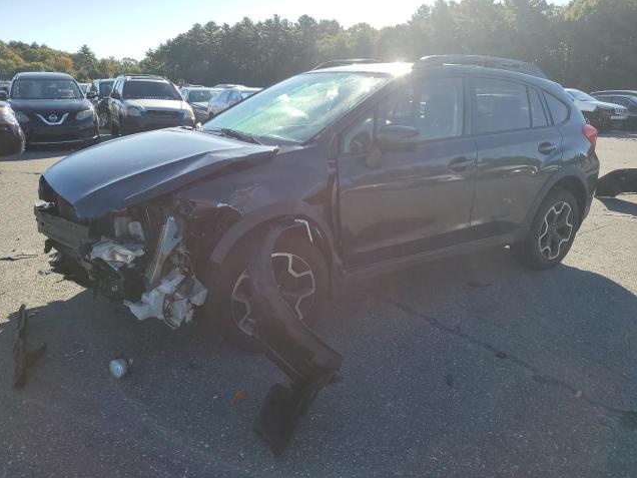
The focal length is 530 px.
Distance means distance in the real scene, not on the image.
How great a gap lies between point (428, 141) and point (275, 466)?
2.56 meters

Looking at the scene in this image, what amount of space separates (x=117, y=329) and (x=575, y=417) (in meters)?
2.88

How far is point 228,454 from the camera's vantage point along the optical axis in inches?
99.4

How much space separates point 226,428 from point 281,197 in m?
1.33

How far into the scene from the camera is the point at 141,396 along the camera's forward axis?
2.92 meters

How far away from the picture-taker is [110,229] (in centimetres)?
300

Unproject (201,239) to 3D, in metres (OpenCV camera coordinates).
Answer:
(-0.67, 0.00, 3.07)

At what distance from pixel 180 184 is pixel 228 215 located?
1.04 ft

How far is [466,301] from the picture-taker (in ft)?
14.5

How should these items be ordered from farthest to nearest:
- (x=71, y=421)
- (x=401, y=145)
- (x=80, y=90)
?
1. (x=80, y=90)
2. (x=401, y=145)
3. (x=71, y=421)

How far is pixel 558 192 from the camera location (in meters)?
5.08

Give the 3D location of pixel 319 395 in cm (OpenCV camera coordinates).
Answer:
(0, 88, 301)

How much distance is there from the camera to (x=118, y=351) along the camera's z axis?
335 cm

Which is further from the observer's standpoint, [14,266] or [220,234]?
[14,266]

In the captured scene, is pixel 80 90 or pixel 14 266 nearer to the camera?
pixel 14 266

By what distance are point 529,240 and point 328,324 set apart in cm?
228

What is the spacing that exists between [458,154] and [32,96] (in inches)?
442

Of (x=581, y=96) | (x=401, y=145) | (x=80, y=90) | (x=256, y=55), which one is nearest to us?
(x=401, y=145)

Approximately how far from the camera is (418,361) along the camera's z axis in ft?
11.3

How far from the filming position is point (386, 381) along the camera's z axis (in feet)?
10.5

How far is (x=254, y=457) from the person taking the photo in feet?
8.26

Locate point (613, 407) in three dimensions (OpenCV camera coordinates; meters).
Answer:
(1.69, 0.96, 3.07)

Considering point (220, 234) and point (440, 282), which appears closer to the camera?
point (220, 234)
